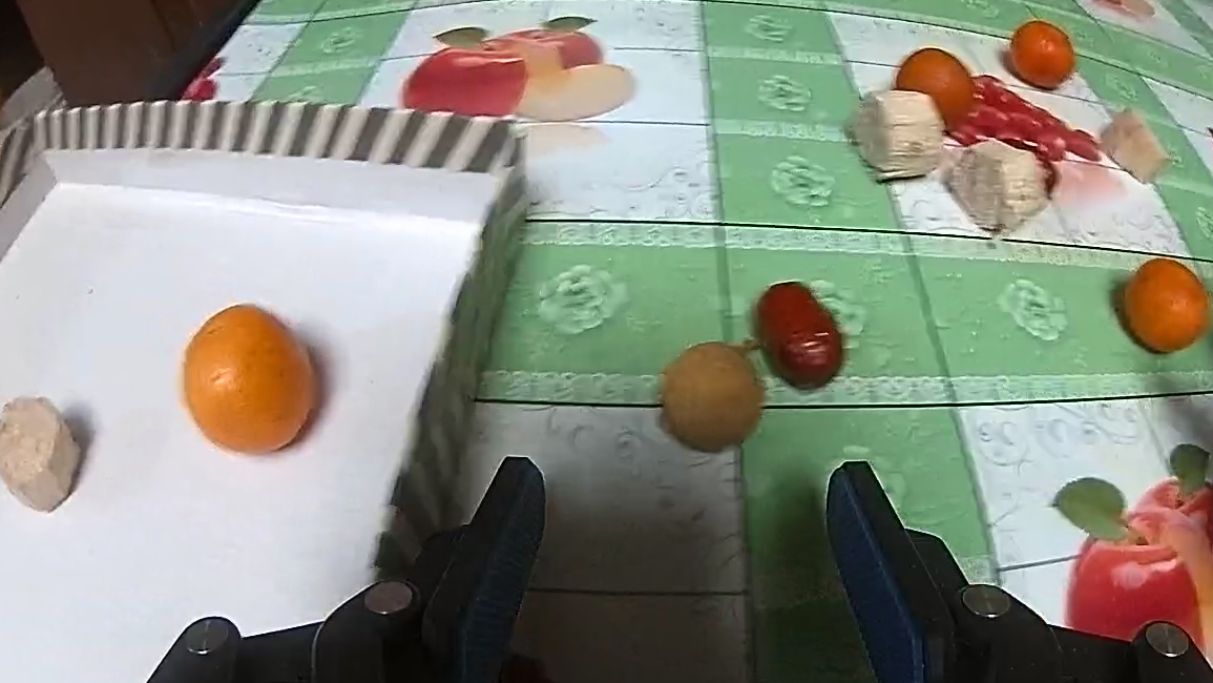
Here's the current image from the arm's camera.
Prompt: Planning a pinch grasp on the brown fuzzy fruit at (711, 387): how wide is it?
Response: 0.9 in.

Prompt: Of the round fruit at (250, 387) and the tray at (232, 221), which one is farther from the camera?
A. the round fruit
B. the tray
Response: B. the tray

